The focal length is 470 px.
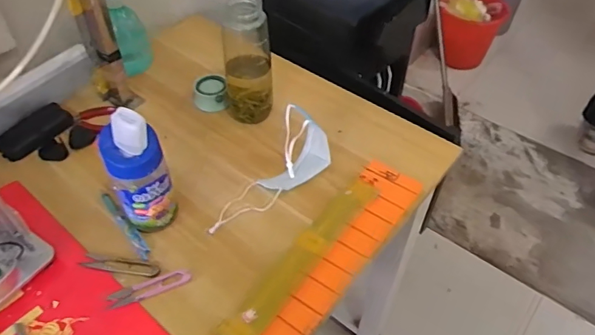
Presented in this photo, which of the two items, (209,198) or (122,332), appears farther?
(209,198)

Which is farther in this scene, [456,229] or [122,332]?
[456,229]

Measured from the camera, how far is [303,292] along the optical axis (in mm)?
549

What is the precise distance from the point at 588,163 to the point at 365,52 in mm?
1140

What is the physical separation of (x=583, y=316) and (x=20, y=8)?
1.471 m

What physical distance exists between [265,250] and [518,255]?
1.083 meters

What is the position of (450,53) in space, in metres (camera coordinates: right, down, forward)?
(0.668, -0.498, 2.042)

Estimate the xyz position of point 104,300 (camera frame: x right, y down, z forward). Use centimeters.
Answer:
(-22.7, 15.6, 55.2)

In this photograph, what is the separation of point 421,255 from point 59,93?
3.588 feet

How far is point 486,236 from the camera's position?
1.473 m

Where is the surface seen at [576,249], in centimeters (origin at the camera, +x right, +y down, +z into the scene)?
(88.3, 25.9, 148.5)

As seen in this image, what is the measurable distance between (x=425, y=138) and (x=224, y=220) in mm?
347

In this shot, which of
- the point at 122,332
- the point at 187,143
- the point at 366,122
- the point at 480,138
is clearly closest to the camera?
the point at 122,332

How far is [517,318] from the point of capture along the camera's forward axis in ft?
4.166

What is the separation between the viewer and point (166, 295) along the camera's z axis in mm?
562

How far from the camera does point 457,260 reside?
1.434 m

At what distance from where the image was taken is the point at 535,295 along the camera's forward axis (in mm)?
1319

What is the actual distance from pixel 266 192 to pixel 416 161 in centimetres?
25.6

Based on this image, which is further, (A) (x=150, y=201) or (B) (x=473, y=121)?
(B) (x=473, y=121)

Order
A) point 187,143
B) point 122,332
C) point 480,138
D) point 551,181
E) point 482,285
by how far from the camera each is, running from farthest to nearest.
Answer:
point 480,138, point 551,181, point 482,285, point 187,143, point 122,332

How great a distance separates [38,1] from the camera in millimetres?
790

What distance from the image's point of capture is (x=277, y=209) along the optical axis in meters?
0.650

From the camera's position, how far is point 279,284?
55.0 centimetres
